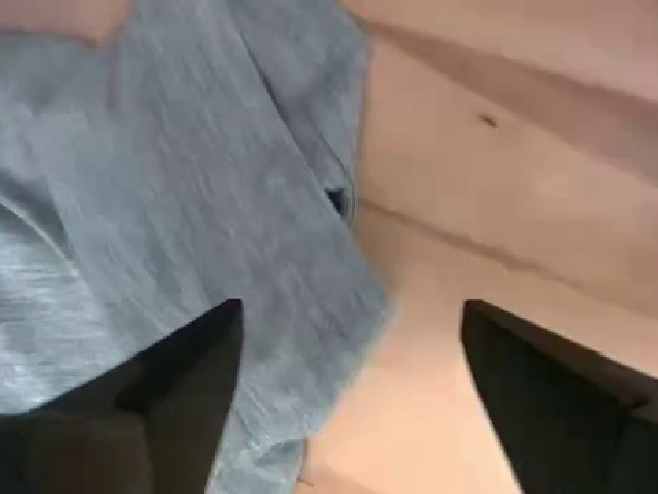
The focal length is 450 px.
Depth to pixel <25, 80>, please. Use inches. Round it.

6

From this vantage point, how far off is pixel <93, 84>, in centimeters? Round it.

14

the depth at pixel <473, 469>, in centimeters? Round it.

14

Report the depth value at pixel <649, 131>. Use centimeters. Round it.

11

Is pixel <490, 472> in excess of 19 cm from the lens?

No

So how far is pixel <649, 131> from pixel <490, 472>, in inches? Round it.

4

